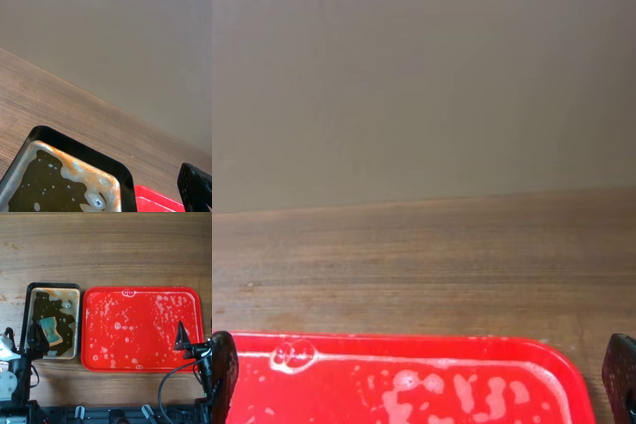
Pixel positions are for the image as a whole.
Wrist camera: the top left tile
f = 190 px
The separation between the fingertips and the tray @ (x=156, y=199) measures 33.1 cm.
